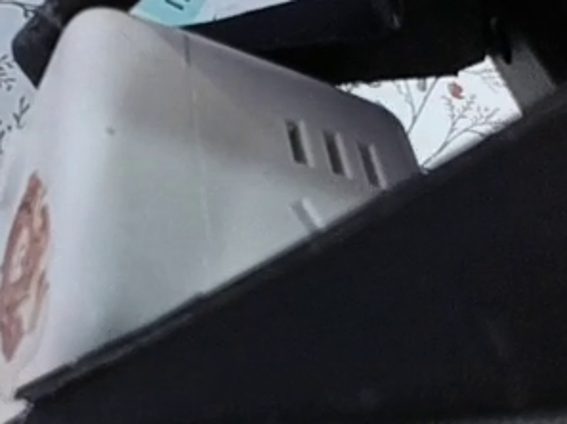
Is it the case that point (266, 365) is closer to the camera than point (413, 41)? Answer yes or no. yes
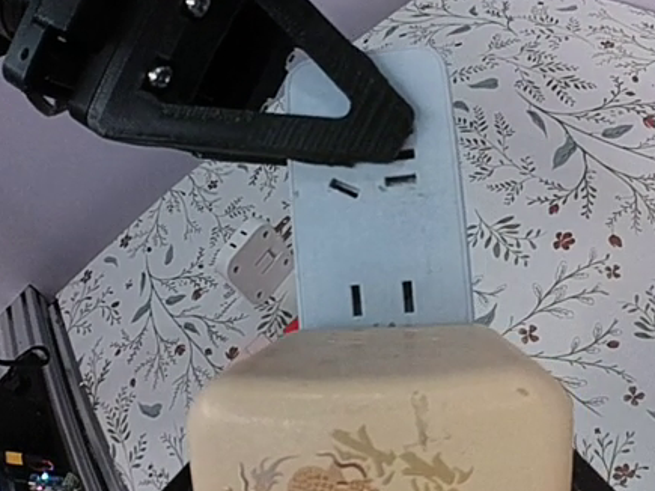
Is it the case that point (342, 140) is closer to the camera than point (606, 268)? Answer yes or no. yes
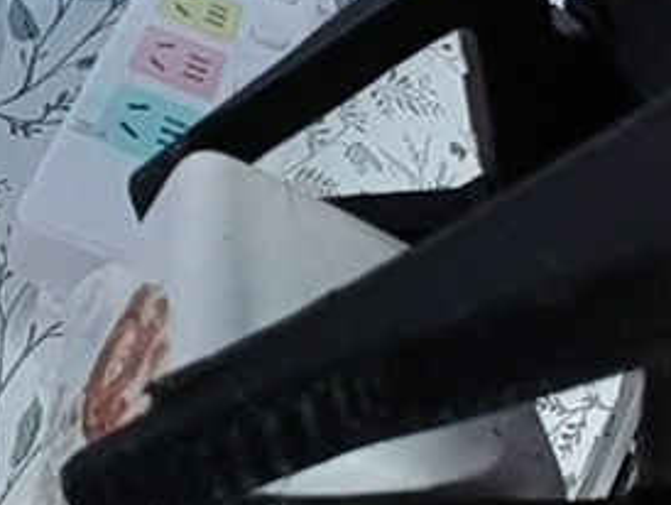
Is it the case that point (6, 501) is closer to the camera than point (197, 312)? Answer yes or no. no
